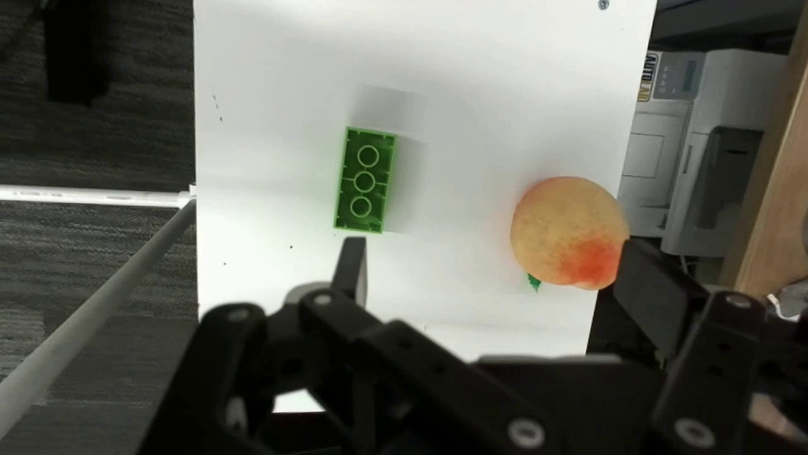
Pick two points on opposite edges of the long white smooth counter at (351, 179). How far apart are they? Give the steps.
True size ~ 29.6 cm
Edge pixels: (196, 179), (618, 179)
Size in the image = 618 - 196 = 422 px
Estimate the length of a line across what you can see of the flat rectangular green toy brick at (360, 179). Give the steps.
True size ~ 3.2 cm
Edge pixels: (340, 177), (389, 183)
Size in the image = sqrt((389 - 340)**2 + (183 - 177)**2) = 49 px
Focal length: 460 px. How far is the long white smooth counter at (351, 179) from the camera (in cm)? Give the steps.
Depth = focal length * true size / size in the image = 460 * 29.6 / 422 = 32.3 cm
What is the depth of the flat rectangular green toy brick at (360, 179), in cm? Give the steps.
Depth = focal length * true size / size in the image = 460 * 3.2 / 49 = 30.0 cm
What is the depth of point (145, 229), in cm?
107.2
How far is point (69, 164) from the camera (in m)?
1.008
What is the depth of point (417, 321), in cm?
34.9
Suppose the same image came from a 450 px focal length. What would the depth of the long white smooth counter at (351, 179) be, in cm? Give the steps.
Depth = focal length * true size / size in the image = 450 * 29.6 / 422 = 31.6 cm
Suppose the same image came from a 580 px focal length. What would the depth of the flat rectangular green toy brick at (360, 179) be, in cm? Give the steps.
Depth = focal length * true size / size in the image = 580 * 3.2 / 49 = 37.9 cm
